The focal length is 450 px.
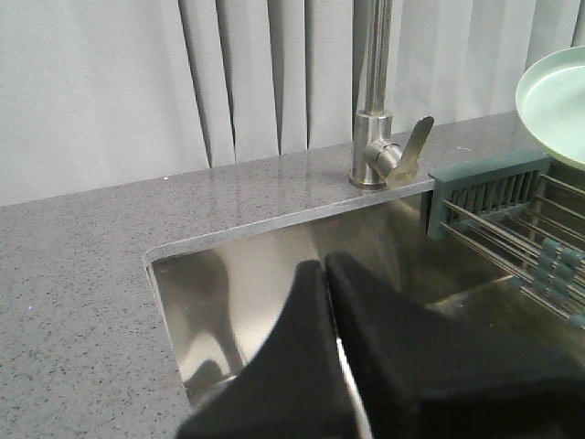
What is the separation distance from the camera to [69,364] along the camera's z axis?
1.076 feet

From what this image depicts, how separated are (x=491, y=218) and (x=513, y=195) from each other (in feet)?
0.16

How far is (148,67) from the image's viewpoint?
0.58 meters

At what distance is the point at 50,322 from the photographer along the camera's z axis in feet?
1.21

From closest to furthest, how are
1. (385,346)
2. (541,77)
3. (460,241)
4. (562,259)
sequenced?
(385,346) < (562,259) < (541,77) < (460,241)

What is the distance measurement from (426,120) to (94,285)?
0.36 m

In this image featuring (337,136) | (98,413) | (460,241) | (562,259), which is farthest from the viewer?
(337,136)

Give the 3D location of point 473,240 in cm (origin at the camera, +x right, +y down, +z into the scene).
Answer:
(23.4, 5.2, 55.5)

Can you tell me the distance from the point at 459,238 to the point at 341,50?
1.012 feet

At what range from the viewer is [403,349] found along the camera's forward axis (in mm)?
64

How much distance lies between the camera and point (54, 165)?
588mm

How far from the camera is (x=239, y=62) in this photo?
611 mm

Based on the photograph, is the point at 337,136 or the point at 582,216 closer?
the point at 582,216

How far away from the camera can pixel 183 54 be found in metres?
0.58

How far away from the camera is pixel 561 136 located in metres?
0.46

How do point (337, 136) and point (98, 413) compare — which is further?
point (337, 136)

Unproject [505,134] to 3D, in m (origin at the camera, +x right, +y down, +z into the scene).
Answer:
(0.394, -0.114, 0.802)

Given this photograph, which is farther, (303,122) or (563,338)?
(303,122)

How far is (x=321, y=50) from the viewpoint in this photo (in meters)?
0.65

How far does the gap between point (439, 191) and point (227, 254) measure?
28.7 cm

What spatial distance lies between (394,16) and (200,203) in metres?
0.40

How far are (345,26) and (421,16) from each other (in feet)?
0.51

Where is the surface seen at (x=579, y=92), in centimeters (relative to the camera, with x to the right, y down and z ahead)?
(31.7, -11.3, 48.2)
